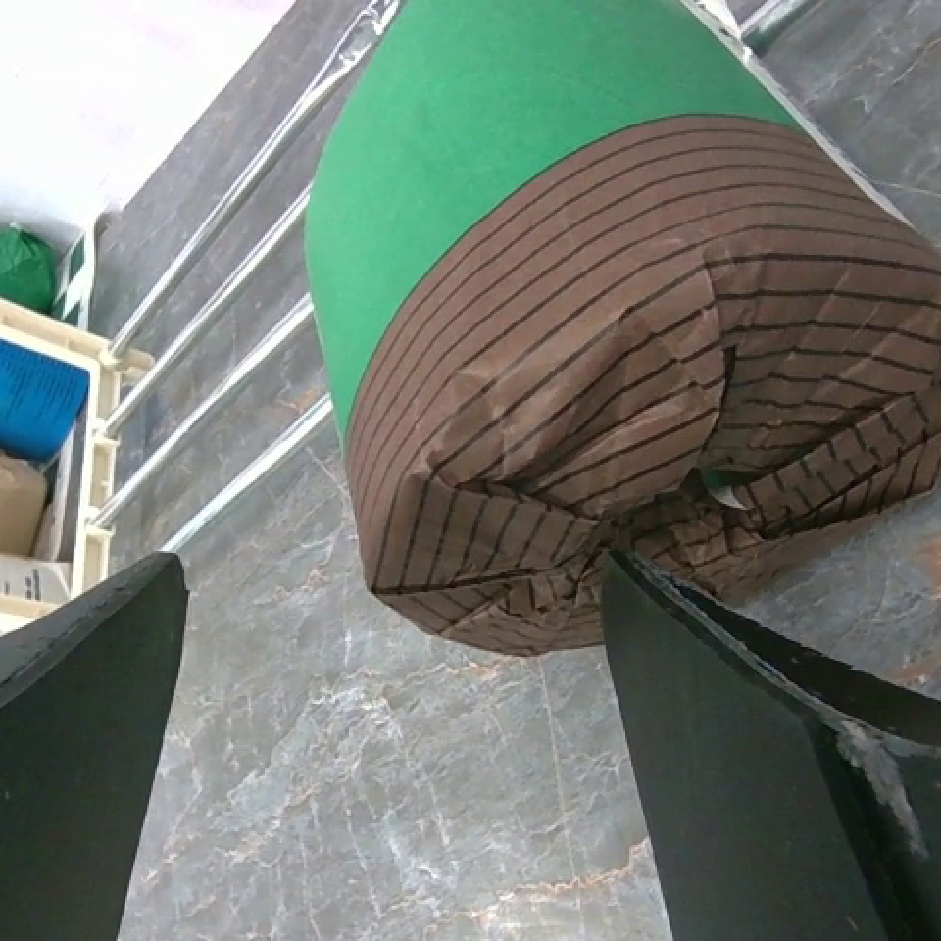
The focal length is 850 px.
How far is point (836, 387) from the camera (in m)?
0.129
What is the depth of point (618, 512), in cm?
13.9
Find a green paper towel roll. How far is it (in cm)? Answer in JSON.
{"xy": [593, 295], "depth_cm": 11.9}
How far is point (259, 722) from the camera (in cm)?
32.6
